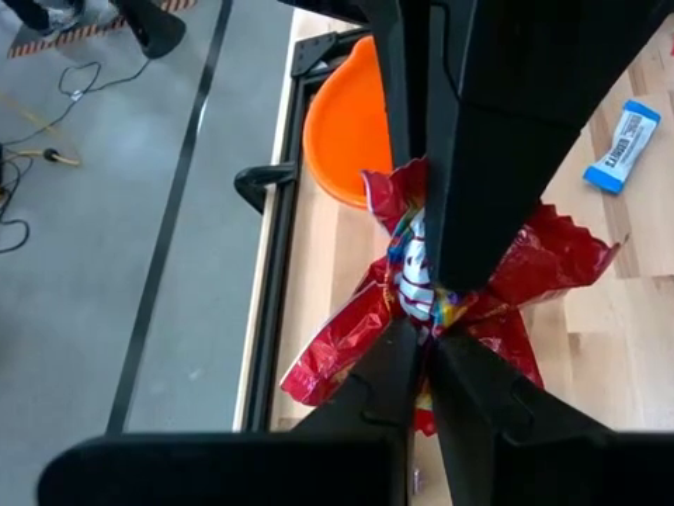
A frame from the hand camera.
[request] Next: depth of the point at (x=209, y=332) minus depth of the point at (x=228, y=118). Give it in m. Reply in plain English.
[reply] Estimated -0.42 m.
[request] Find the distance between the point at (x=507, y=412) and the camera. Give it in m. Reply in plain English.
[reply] It's roughly 0.06 m from the lens.
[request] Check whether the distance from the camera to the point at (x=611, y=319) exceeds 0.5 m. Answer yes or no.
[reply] No.
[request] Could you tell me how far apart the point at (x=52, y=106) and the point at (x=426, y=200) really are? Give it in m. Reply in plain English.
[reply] I get 3.05 m.
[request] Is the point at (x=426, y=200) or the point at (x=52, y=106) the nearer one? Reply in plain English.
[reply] It's the point at (x=426, y=200).
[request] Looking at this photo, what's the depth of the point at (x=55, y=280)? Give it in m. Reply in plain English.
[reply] About 2.02 m.
